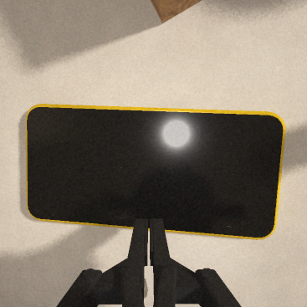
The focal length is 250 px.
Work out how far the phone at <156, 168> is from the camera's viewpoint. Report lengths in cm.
14.3 centimeters
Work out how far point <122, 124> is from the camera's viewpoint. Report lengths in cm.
14.3 centimeters
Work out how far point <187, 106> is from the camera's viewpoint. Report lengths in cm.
14.6 centimeters
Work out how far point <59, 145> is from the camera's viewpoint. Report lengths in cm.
14.8 centimeters
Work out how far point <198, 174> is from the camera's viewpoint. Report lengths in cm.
14.1 centimeters
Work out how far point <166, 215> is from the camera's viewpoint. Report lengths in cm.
14.5 centimeters
